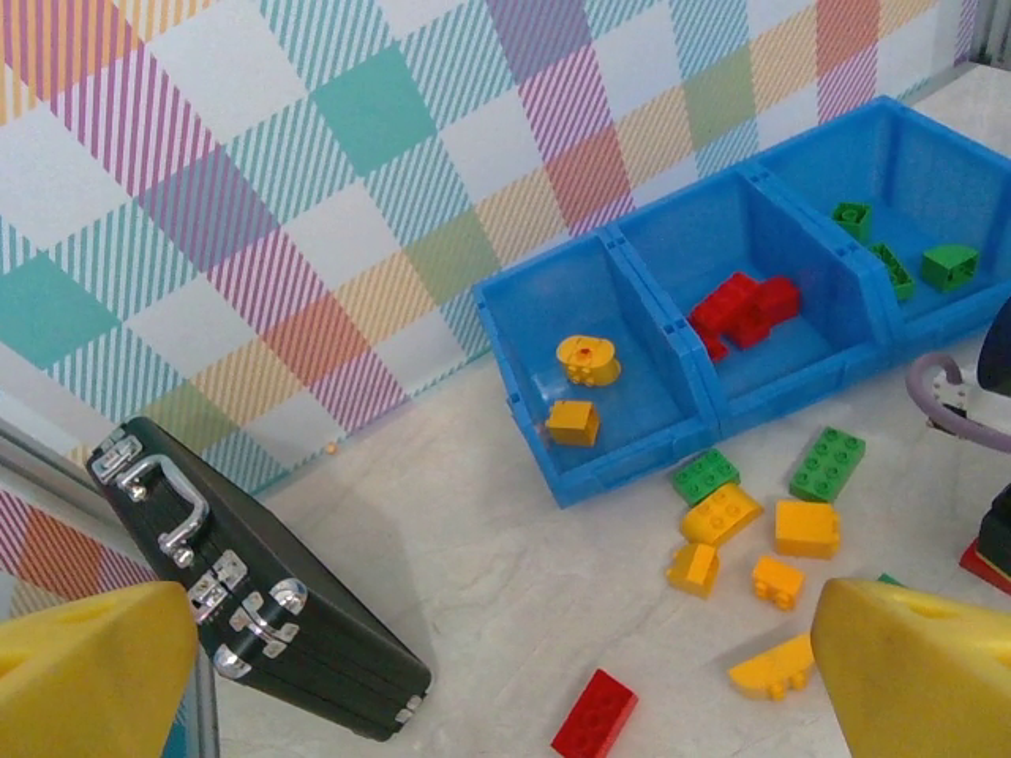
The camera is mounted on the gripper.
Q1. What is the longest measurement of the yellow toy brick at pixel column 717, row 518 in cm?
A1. Approximately 5.9cm.

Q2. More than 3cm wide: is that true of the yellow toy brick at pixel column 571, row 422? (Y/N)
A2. Y.

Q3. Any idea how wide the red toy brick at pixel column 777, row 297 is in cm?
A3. Approximately 4.0cm.

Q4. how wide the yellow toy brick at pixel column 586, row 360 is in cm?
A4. Approximately 5.8cm.

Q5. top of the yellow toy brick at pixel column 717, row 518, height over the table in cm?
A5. Approximately 1.9cm.

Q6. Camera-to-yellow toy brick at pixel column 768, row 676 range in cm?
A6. Approximately 41.0cm.

